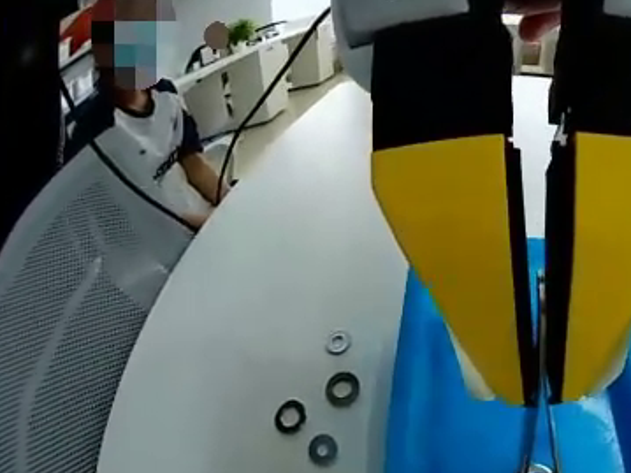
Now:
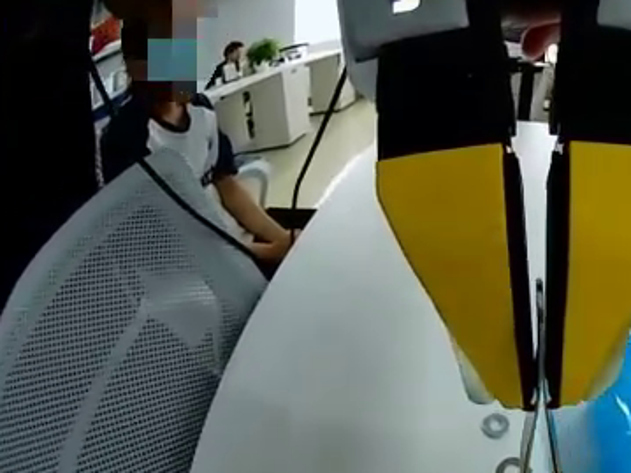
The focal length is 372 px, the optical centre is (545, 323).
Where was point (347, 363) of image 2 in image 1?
[237, 293]
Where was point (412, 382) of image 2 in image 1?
[282, 305]
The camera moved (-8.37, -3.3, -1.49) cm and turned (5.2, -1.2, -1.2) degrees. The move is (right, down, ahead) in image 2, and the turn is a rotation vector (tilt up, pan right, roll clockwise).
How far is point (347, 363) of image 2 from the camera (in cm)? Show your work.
Same point in image 1: (237, 293)
Lens distortion: too large to triangulate
Depth by eye ≈ 21.5 cm
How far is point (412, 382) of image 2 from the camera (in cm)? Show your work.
Same point in image 1: (282, 305)
Lens distortion: too large to triangulate
Depth by eye ≈ 21.4 cm
